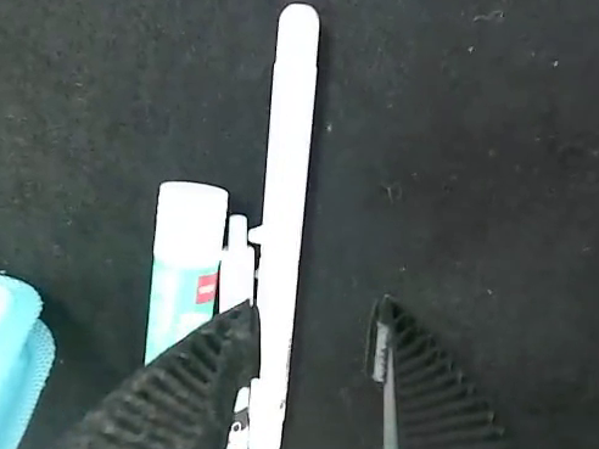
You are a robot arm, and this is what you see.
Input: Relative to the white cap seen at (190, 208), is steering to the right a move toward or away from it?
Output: Away from
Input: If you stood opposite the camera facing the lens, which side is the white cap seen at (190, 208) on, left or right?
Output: Right
